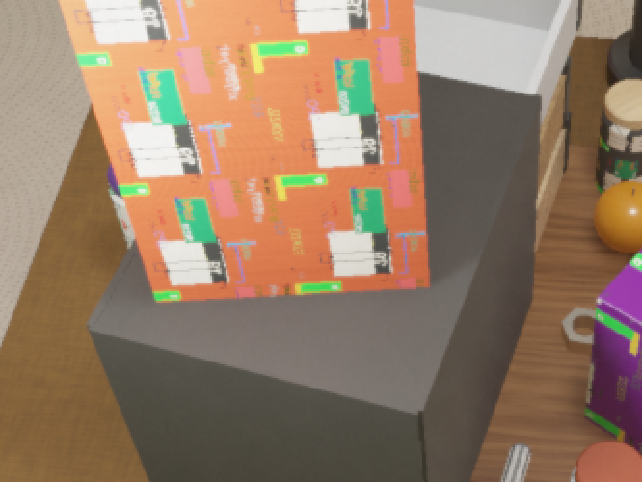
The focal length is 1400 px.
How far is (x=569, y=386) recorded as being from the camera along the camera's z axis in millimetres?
1282

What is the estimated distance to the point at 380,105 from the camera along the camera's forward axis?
87.7cm

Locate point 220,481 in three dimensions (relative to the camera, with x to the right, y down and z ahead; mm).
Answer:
(-83, 198, 1154)

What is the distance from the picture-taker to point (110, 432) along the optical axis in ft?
4.277

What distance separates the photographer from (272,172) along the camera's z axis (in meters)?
0.927

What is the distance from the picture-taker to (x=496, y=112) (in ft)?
3.700

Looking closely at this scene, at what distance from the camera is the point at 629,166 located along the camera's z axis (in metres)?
1.361

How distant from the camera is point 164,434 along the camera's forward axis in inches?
44.18

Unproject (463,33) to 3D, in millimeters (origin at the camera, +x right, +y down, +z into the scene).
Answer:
(134, -194, 1315)

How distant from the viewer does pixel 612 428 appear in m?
1.236

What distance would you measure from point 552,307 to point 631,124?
0.190 meters

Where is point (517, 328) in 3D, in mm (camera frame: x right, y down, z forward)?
(184, 82, 1297)

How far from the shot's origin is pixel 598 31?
2664mm
